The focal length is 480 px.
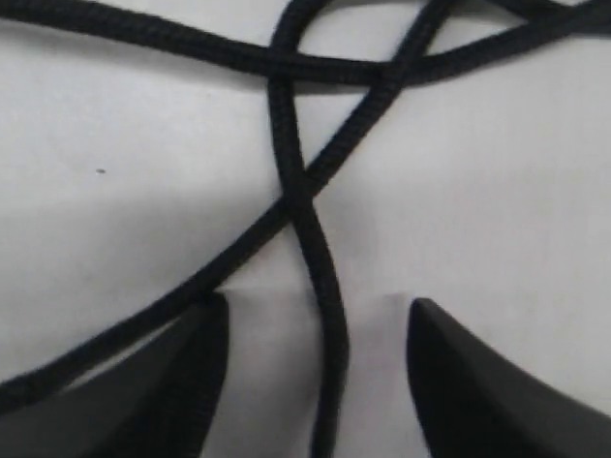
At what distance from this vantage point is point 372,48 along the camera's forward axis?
4.69 inches

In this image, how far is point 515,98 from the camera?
0.127m

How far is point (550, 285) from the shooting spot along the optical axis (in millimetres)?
138

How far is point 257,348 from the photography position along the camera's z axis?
0.418 ft

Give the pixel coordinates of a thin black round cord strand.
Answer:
(327,285)

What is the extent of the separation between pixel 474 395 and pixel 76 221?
94 millimetres

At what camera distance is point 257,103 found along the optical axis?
117 millimetres

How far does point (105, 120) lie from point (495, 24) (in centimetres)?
10.1

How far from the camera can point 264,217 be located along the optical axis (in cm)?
11.6

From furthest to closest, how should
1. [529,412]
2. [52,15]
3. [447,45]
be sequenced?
[447,45], [52,15], [529,412]

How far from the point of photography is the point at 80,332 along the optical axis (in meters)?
0.120

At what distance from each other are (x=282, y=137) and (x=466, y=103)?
51 millimetres

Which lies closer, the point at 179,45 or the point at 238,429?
the point at 179,45

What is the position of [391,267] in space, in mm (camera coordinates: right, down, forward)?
(23, 10, 130)

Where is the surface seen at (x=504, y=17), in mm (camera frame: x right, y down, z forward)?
(52, -55, 123)

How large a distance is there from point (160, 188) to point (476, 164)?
0.083m

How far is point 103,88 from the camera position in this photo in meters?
0.111

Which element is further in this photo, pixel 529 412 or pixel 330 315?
pixel 330 315
